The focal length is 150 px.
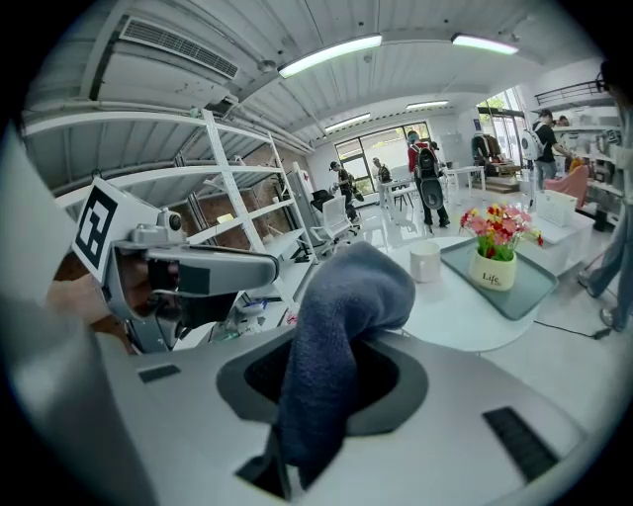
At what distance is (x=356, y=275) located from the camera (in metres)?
0.088

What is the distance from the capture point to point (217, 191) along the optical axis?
1441mm

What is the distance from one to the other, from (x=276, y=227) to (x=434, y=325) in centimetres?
243.9

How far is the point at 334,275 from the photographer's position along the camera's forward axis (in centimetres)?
8.7

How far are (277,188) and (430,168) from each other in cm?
231.6

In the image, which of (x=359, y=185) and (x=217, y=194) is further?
(x=359, y=185)

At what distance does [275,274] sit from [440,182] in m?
2.270

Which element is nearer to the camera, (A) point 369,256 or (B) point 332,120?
(A) point 369,256

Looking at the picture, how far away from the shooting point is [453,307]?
10.20 inches

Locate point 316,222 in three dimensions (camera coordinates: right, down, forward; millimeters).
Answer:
(-50, -529, 2658)

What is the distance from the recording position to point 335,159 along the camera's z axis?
4149 millimetres

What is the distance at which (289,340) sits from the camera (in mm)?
72

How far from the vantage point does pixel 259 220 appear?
205.9cm

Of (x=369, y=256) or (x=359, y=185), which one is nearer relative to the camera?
(x=369, y=256)

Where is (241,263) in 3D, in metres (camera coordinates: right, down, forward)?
(-0.059, 0.008, 0.106)

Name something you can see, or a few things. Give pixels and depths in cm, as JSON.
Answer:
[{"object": "mug", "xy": [424, 261], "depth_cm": 32.9}]

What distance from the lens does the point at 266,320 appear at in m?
1.181

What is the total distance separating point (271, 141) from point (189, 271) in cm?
214.2
